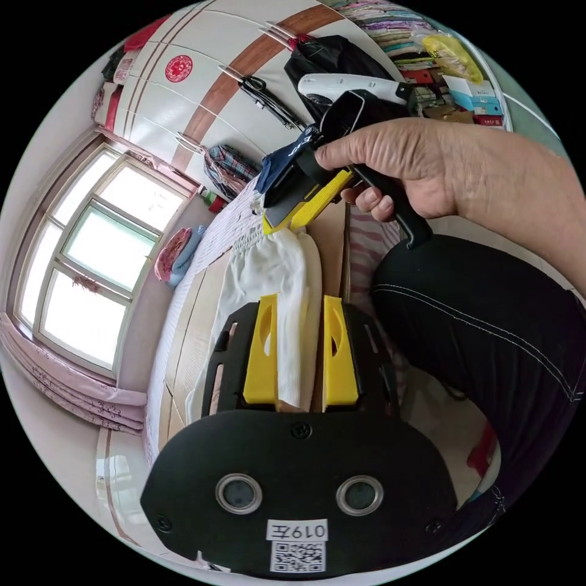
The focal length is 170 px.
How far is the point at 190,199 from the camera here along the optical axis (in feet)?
9.281

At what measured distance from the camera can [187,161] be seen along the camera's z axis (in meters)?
2.168

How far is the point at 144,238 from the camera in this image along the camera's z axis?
2.488m

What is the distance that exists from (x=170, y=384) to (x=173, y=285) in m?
1.976

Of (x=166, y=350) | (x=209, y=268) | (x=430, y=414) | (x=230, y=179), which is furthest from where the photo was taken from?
(x=230, y=179)

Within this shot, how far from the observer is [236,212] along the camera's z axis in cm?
139.8

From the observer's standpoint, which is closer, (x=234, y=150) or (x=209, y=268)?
(x=209, y=268)

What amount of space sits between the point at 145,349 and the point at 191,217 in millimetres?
2608

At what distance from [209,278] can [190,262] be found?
1453 millimetres

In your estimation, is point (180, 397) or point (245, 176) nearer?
point (180, 397)

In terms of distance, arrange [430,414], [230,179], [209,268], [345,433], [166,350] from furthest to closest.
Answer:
1. [230,179]
2. [166,350]
3. [209,268]
4. [430,414]
5. [345,433]

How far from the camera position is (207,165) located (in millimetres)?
2093

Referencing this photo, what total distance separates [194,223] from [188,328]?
9.414 ft

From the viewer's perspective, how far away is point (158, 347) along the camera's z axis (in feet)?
6.984

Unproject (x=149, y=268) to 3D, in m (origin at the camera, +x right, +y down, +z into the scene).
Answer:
(-2.482, -0.499, 2.296)

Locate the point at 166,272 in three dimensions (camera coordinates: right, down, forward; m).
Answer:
(-1.806, -0.360, 2.020)

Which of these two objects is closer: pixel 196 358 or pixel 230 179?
pixel 196 358

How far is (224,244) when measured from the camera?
122.8 cm

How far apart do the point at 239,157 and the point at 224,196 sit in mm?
927

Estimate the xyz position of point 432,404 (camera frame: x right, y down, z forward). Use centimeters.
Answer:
(78.1, 60.2, 67.0)

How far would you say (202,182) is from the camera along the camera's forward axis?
2.591m

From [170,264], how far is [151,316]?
1016 millimetres

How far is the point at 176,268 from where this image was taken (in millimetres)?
2060
